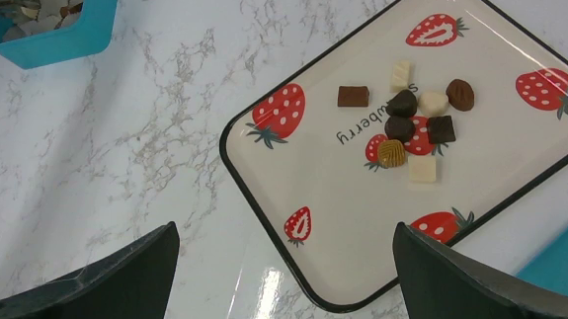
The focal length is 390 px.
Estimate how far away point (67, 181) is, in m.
0.538
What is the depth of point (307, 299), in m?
0.398
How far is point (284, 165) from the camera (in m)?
0.451
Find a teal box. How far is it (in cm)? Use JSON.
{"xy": [85, 38], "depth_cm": 57.5}
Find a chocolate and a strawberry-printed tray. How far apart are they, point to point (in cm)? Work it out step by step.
Chocolate: pixel (351, 96), depth ≈ 44.5 cm
Strawberry-printed tray: pixel (297, 151), depth ≈ 45.3 cm
Gap in the image plane ≈ 8.8 cm
Depth gap = 45.3 - 44.5 = 0.8 cm
Straight-line distance = √(gap in the image plane² + depth gap²) = √(8.8² + 0.8²) = 8.8 cm
